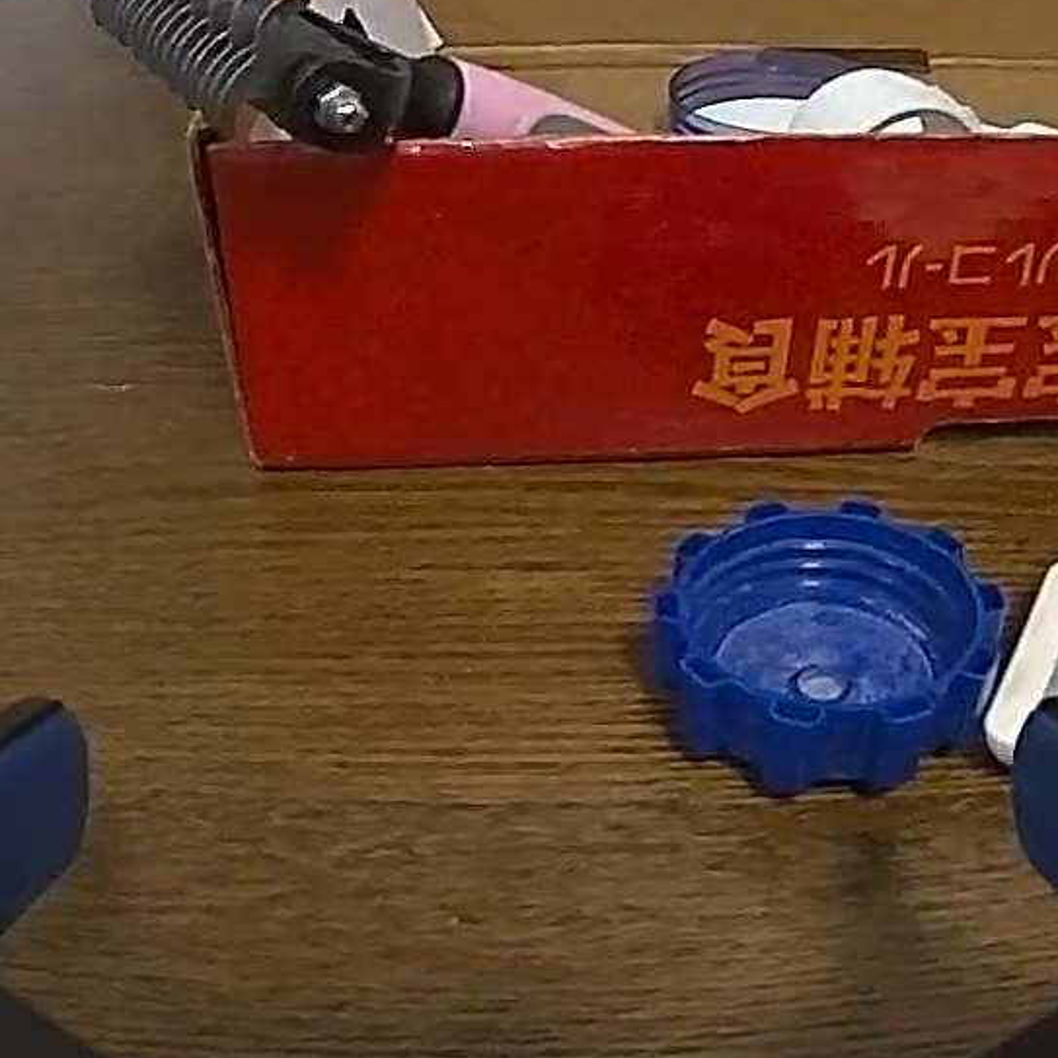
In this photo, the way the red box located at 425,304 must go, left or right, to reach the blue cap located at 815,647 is right.
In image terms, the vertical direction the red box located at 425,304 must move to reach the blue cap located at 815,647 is down.
